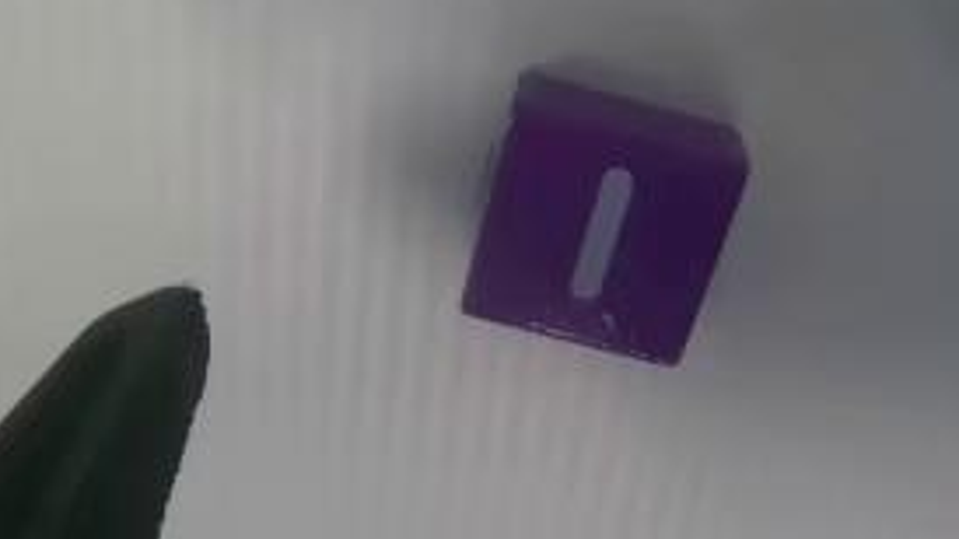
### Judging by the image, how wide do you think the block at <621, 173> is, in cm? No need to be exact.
roughly 3 cm

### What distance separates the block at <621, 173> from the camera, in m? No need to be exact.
Looks like 0.14 m.

